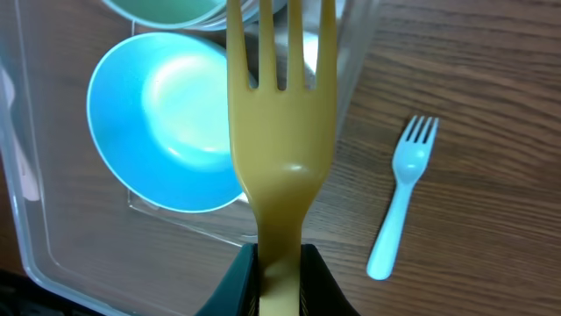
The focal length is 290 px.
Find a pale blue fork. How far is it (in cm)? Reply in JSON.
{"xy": [412, 154], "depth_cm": 21.3}
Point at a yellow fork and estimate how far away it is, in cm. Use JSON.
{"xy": [281, 119], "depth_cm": 8.0}
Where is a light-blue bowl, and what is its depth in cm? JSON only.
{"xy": [159, 97], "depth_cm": 21.9}
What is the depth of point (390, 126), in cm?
21.6
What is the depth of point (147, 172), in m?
0.217
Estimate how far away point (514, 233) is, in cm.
22.7
